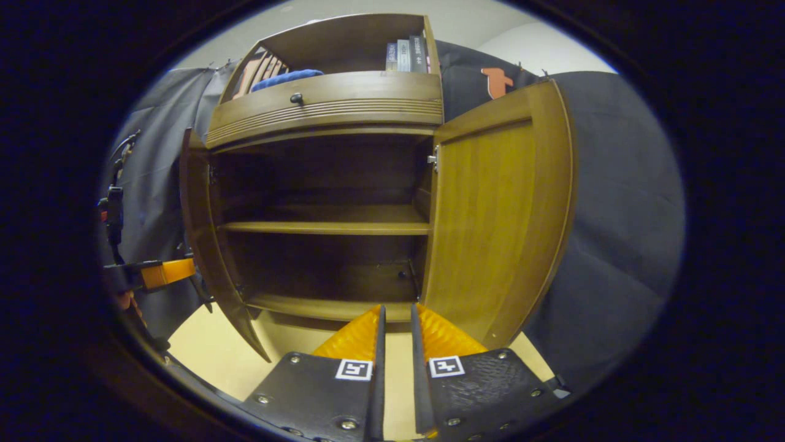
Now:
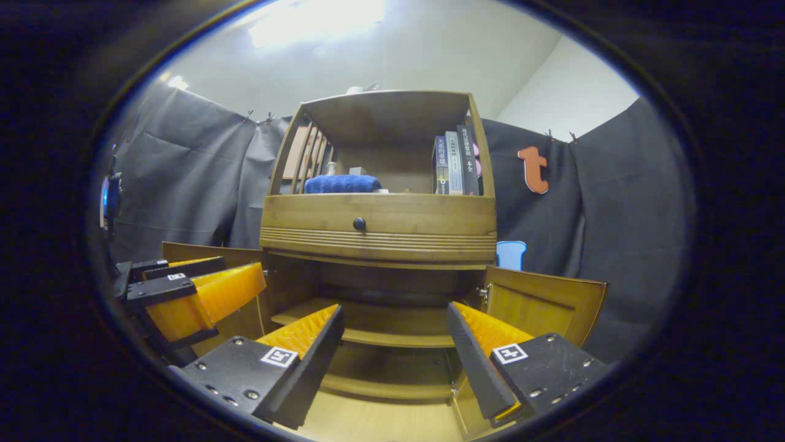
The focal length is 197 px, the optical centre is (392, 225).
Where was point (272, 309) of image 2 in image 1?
[223, 217]
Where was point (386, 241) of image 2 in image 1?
[323, 109]
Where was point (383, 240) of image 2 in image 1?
[320, 108]
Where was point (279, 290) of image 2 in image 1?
[229, 195]
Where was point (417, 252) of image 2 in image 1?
[354, 114]
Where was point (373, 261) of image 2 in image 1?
[311, 131]
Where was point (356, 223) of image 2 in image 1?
[293, 98]
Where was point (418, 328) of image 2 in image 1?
[370, 216]
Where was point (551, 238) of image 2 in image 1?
hidden
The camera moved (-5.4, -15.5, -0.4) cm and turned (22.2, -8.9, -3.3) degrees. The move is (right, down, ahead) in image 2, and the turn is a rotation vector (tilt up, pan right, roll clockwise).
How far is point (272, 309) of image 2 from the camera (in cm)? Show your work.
Match in image 1: (223, 217)
Lens distortion: too large to triangulate
Estimated depth ≈ 41.9 cm
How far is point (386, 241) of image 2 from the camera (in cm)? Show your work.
Match in image 1: (323, 109)
Lens distortion: too large to triangulate
Estimated depth ≈ 38.5 cm
